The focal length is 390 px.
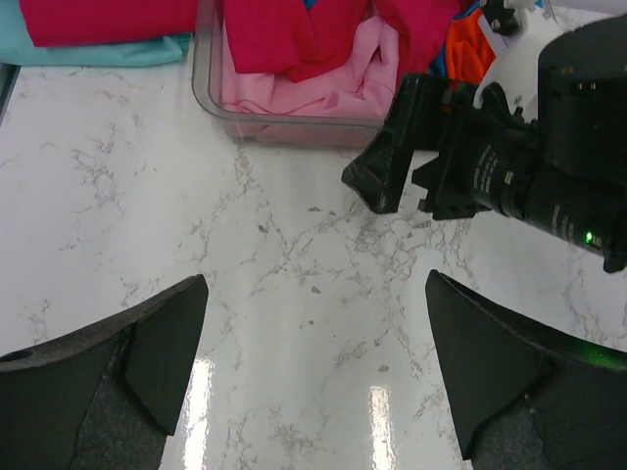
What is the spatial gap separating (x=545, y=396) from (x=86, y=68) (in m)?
0.546

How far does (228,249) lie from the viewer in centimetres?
40.3

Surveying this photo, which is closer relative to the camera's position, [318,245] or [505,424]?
[505,424]

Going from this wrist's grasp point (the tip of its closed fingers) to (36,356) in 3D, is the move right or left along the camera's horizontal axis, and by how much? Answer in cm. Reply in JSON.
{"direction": "left", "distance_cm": 5.3}

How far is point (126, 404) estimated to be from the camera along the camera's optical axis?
0.090 meters

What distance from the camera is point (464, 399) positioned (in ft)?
0.369

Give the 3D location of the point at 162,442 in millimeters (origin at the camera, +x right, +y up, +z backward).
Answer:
(-45, -60, -110)

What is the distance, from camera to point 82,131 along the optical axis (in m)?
0.423

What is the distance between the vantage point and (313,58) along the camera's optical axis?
0.451 m

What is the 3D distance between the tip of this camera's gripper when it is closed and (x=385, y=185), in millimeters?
144

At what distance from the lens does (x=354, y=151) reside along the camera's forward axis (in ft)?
1.530

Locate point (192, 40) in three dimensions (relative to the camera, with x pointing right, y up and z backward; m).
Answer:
(-0.158, 0.245, -0.476)

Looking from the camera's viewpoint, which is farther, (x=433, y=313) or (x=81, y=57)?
(x=81, y=57)

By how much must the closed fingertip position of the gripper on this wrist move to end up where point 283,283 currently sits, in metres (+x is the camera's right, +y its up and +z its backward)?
(-0.035, -0.030, -0.250)

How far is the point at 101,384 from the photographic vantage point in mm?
79

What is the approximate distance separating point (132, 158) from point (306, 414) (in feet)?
1.069

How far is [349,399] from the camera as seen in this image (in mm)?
371

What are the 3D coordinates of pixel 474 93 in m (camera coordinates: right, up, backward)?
(0.104, 0.096, -0.255)

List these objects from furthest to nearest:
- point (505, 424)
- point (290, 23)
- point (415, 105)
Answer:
point (290, 23) > point (415, 105) > point (505, 424)

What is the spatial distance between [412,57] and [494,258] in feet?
0.799

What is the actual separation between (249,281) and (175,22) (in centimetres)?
31.5

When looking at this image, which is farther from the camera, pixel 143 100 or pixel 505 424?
pixel 143 100

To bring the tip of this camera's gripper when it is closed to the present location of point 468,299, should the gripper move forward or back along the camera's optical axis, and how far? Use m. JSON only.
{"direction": "back", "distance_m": 0.035}

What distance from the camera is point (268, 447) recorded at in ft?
1.139

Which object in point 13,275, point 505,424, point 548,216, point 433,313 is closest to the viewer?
point 505,424

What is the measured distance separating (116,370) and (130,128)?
41.6cm

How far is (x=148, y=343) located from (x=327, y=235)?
33.0 centimetres
